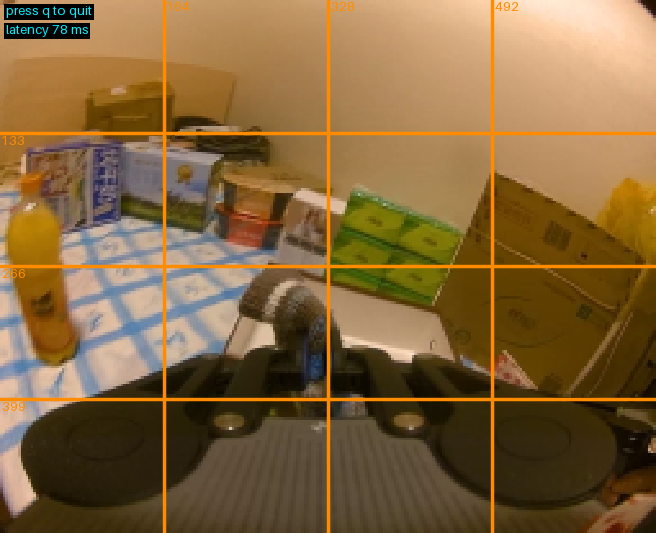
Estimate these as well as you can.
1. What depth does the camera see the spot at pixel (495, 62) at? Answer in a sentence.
Seen from the camera, the spot at pixel (495, 62) lies at a depth of 32.9 inches.
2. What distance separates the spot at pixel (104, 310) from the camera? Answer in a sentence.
From the lens, the spot at pixel (104, 310) is about 17.6 inches away.
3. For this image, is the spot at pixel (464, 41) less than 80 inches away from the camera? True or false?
True.
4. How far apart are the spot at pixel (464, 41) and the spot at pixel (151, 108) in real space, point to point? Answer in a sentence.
distance from the spot at pixel (464, 41) to the spot at pixel (151, 108) is roughly 53.8 inches
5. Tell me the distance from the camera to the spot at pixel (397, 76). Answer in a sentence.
The spot at pixel (397, 76) has a depth from the camera of 42.6 inches.
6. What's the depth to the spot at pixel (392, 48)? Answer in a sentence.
The camera is separated from the spot at pixel (392, 48) by 41.5 inches.
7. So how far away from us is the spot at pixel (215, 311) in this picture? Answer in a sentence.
From where the picture was taken, the spot at pixel (215, 311) is about 21.8 inches away.
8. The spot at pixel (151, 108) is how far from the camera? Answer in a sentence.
Seen from the camera, the spot at pixel (151, 108) lies at a depth of 43.9 inches.
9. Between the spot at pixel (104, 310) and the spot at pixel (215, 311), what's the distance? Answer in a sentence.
The direct distance between the spot at pixel (104, 310) and the spot at pixel (215, 311) works out to 8.6 inches.
